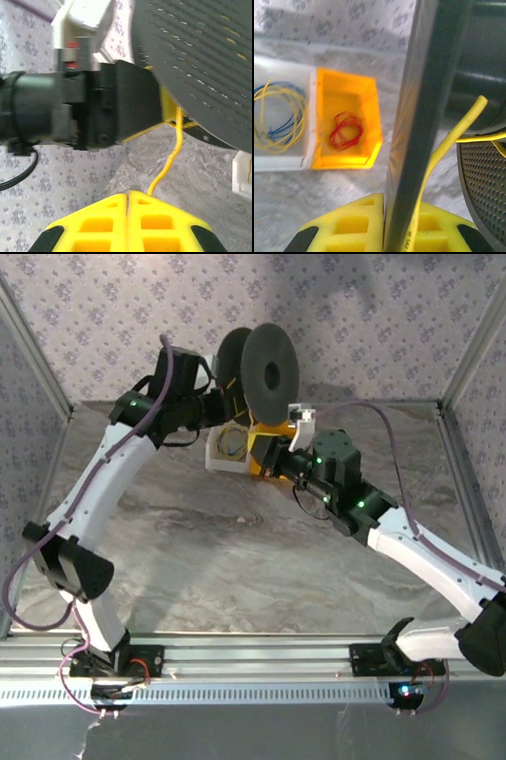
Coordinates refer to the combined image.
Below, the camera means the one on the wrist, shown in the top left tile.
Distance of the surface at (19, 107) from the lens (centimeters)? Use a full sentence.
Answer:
The range from the camera to the surface at (19, 107) is 13.6 centimeters.
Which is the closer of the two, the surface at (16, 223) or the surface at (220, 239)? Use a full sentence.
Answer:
The nearer to the camera, of the surface at (16, 223) and the surface at (220, 239), is the surface at (220, 239).
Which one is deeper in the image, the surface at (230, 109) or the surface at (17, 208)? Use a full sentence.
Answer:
Comparing the surface at (230, 109) and the surface at (17, 208), the more distant object is the surface at (17, 208).
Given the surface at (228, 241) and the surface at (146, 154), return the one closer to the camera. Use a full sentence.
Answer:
Of the two, the surface at (228, 241) and the surface at (146, 154), the one nearest the camera is the surface at (228, 241).
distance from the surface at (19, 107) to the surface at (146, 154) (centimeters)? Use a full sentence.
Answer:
The straight-line distance between the surface at (19, 107) and the surface at (146, 154) is 60.5 centimeters.
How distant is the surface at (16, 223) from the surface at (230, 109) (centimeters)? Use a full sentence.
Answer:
The distance from the surface at (230, 109) to the surface at (16, 223) is 70.3 centimeters.
